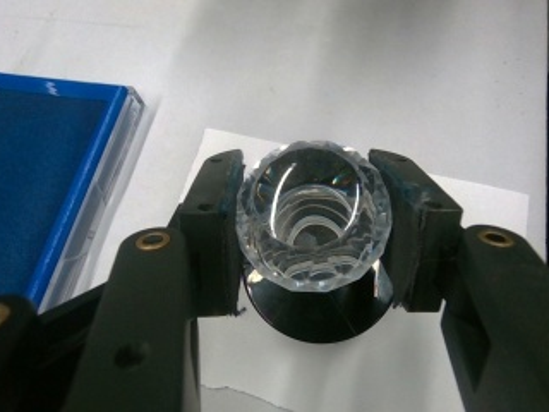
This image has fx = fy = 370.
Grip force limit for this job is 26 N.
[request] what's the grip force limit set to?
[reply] 26 N
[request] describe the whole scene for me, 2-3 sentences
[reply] A dark gripper with two jaws has a clear faceted object between them, with a shiny black round part just below it. Under it is a piece of white paper on a pale tabletop. At the left edge there's a blue flat item with a clear plastic edge.
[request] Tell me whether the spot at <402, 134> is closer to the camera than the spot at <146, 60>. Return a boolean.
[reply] true
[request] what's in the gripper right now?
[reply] a clear faceted glass-like object
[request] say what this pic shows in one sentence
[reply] Two dark gripper fingers hold a clear, faceted round object above a white surface, with a blue item off to the left.
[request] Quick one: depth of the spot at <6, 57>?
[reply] 22.0 centimeters
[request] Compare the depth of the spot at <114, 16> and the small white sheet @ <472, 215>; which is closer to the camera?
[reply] the small white sheet @ <472, 215>
